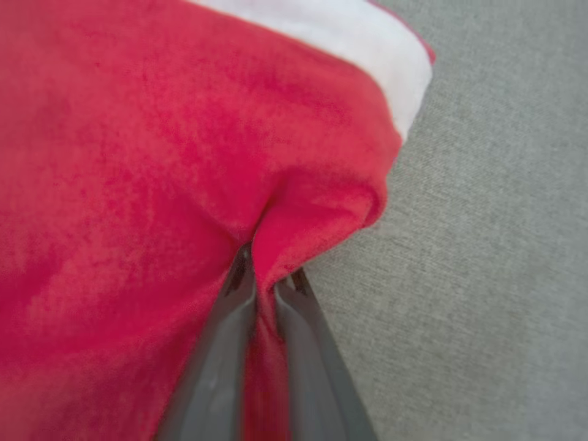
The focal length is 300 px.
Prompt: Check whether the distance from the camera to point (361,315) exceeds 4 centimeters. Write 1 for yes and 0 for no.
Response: 1

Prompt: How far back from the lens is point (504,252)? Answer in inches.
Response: Point (504,252) sits about 4.4 inches away.

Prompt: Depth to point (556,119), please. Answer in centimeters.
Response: Around 12.4 centimeters.

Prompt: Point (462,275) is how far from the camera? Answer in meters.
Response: It's about 0.107 meters away.

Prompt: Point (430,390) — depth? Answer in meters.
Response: I'd say 0.100 meters.

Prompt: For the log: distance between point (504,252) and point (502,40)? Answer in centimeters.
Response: Estimated: 8.7 centimeters.

